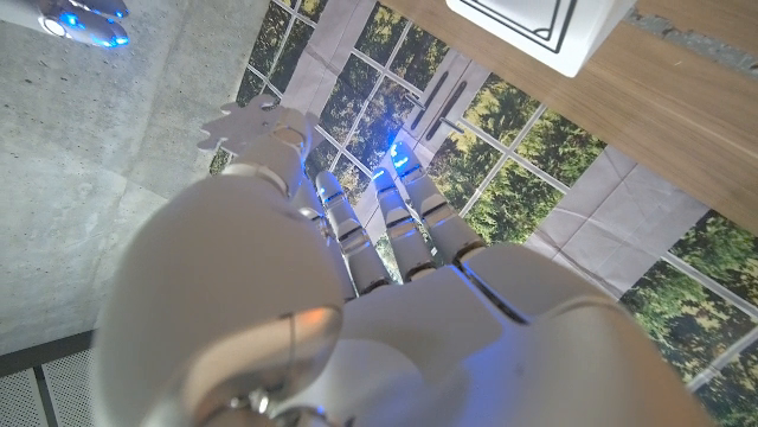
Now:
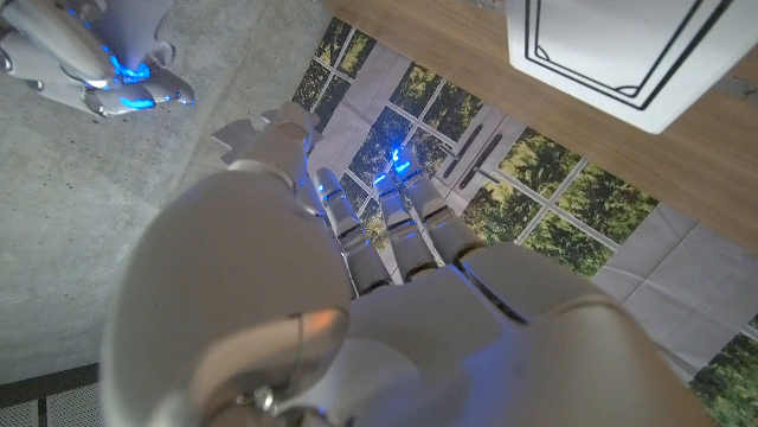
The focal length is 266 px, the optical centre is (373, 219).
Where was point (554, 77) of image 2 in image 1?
[485, 20]
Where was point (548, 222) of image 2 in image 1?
[508, 169]
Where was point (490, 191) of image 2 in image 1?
[455, 141]
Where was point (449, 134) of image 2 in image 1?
[416, 83]
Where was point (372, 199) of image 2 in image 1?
[342, 155]
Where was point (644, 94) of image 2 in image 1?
[555, 36]
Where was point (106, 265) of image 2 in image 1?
[75, 236]
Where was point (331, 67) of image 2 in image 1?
[291, 9]
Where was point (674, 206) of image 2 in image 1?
[620, 149]
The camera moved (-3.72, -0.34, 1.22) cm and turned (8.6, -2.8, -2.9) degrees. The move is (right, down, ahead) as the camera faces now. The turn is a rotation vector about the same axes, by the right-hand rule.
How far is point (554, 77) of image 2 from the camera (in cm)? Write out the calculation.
Match in image 1: (485, 20)
Lens distortion: small, but non-square pixels can throw off triangulation
Estimated depth ~ 20.1 cm
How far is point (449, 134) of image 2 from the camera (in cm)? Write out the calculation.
Match in image 1: (416, 83)
Lens distortion: small, but non-square pixels can throw off triangulation
Estimated depth ~ 59.8 cm
